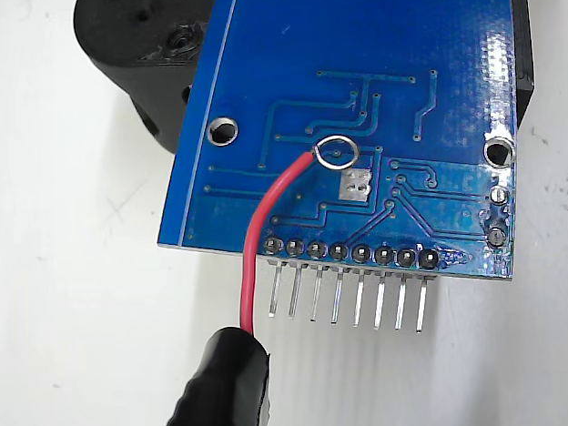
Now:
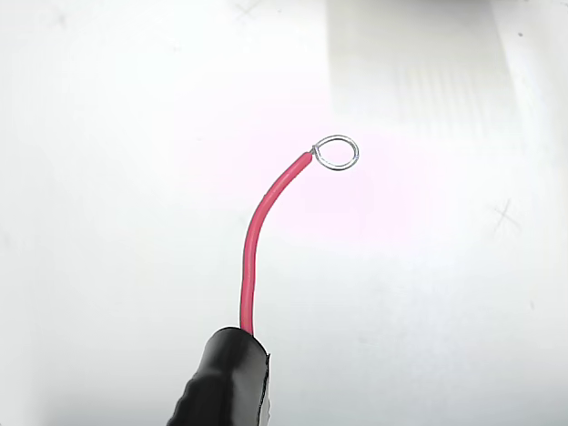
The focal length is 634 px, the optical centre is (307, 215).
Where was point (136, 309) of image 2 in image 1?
out of view
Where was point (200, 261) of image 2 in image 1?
out of view
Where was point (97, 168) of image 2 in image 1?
out of view
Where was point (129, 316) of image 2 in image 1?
out of view
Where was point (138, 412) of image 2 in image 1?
out of view
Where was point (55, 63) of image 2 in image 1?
out of view
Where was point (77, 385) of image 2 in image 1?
out of view
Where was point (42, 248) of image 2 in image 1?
out of view
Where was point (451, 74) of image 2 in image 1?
[353, 337]
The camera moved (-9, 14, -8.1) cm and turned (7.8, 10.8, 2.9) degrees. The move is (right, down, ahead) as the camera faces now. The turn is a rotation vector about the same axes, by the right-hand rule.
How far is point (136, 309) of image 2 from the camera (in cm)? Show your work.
Match in image 1: out of view, so can't triangulate
Depth by eye ≈ 24.0 cm
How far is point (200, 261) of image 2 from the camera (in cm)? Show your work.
Match in image 1: out of view, so can't triangulate
Depth by eye ≈ 24.9 cm
